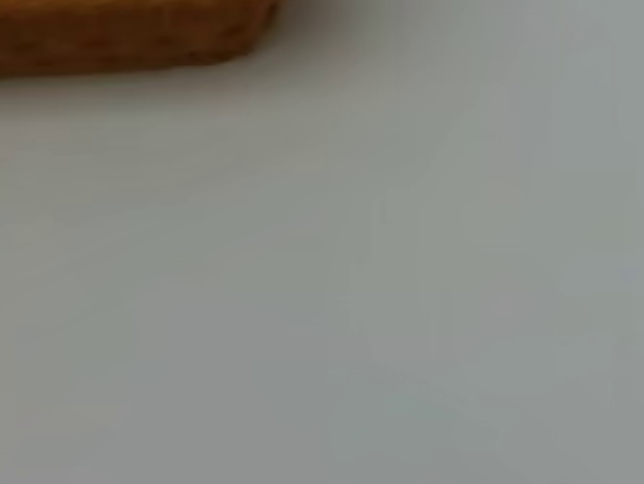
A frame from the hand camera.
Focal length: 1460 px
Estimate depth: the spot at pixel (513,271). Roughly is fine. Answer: 48 cm, roughly.
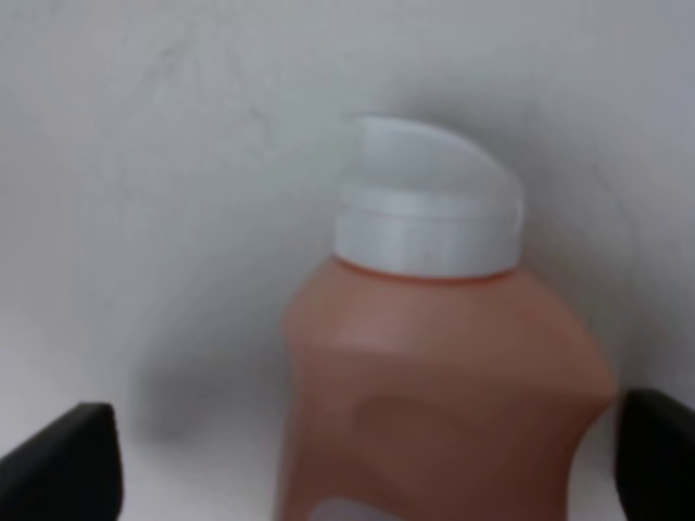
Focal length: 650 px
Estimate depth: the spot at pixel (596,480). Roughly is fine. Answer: 13 cm, roughly.
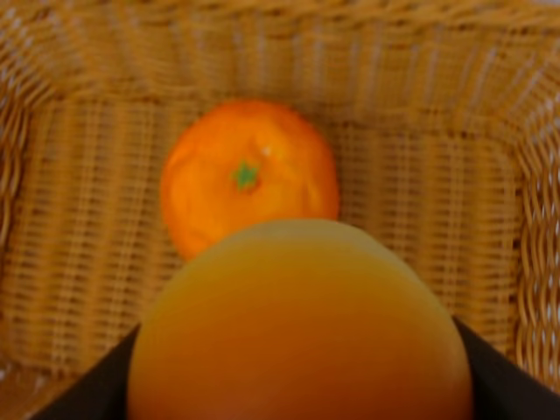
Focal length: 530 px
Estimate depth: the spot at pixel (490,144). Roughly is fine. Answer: 25 cm, roughly.
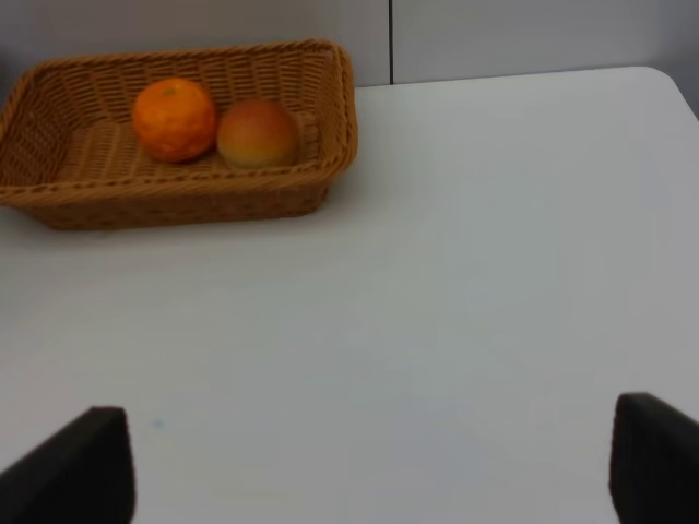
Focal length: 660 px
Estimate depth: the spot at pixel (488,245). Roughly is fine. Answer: 52 cm, roughly.
